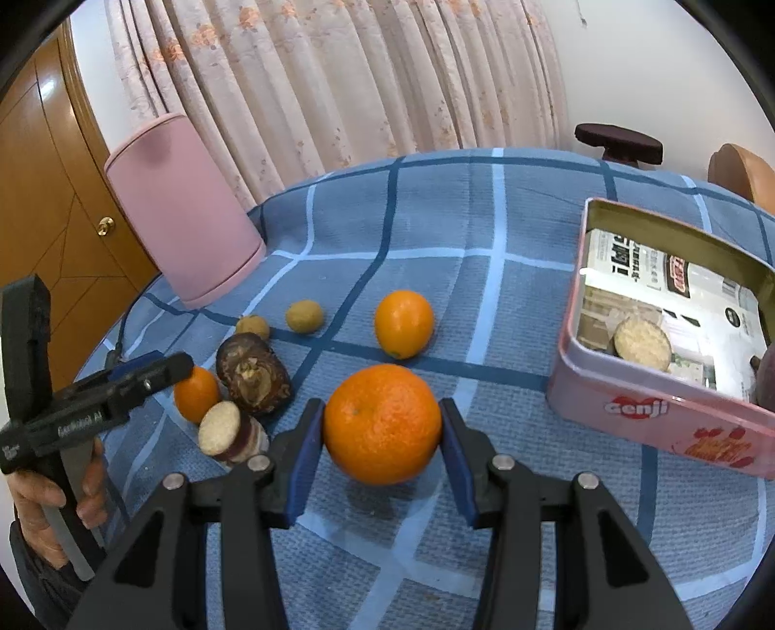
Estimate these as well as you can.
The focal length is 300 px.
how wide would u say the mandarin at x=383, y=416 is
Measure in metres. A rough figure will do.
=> Around 0.04 metres, I'd say.
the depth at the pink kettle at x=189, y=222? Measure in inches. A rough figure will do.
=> 10 inches or so.
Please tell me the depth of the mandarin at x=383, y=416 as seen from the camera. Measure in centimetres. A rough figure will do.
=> That's 10 centimetres.
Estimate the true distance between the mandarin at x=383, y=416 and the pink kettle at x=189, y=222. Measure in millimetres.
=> About 302 millimetres, straight-line.
